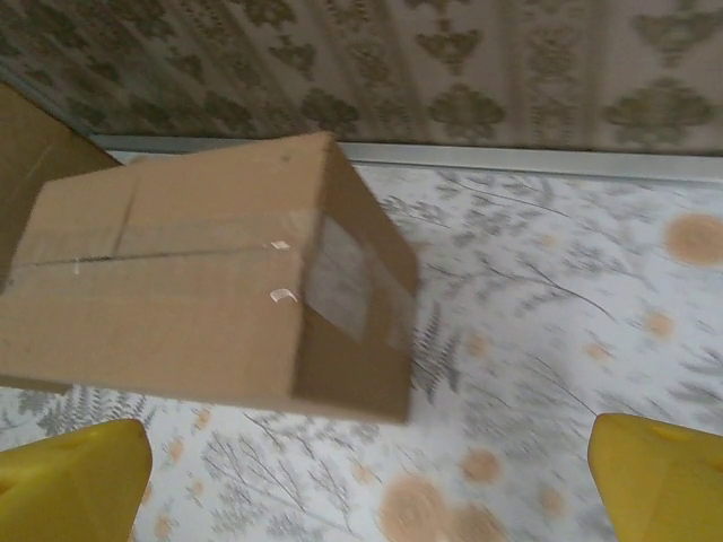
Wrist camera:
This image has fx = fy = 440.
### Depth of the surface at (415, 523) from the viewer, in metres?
0.291 metres.

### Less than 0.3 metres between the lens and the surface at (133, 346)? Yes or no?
Yes

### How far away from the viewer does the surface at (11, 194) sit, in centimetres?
It's about 33.7 centimetres away.

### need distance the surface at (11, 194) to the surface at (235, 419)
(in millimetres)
Looks like 249 millimetres.

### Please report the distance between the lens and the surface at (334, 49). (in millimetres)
Depth: 364 millimetres.

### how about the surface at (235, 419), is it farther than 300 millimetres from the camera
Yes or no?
Yes

